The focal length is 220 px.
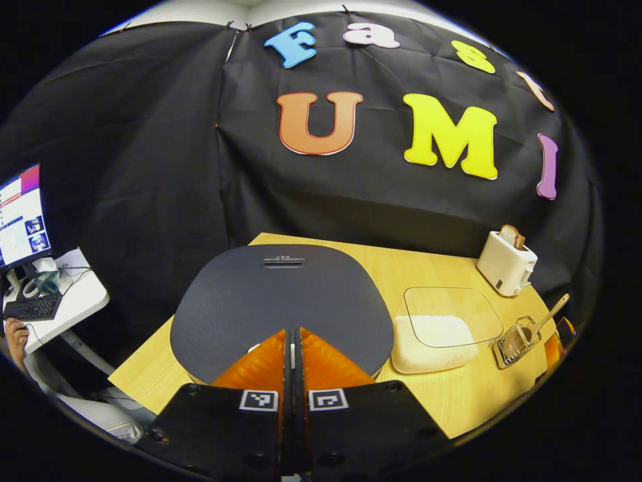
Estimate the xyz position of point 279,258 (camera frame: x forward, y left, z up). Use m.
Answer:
(0.245, 0.048, -0.023)

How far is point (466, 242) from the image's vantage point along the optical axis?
62.5 cm

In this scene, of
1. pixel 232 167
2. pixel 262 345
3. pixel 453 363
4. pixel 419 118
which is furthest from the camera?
pixel 232 167

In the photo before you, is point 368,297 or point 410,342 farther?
point 410,342

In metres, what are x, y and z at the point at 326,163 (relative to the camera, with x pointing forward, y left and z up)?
(0.643, -0.022, 0.282)

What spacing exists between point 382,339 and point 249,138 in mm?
784

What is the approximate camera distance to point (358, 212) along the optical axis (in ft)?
2.22

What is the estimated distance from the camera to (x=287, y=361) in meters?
0.10

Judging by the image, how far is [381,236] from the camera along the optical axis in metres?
0.71

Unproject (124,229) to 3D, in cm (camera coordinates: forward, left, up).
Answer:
(52.2, 70.1, 4.9)

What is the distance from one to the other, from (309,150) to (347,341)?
0.65 metres

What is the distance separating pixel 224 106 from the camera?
621mm

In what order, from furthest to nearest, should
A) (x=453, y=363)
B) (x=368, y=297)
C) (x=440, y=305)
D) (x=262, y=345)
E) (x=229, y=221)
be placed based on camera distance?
(x=229, y=221)
(x=440, y=305)
(x=453, y=363)
(x=368, y=297)
(x=262, y=345)

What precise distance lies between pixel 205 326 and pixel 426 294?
0.49 meters

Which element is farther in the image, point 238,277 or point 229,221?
point 229,221

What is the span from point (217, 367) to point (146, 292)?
850 millimetres

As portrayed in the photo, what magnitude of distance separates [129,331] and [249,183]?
3.088 ft

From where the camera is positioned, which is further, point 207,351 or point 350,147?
point 350,147

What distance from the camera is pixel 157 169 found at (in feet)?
1.80

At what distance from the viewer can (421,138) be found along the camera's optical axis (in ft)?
1.71

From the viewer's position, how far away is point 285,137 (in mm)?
644

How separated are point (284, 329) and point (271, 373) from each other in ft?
0.23

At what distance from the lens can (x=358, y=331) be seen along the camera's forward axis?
156mm
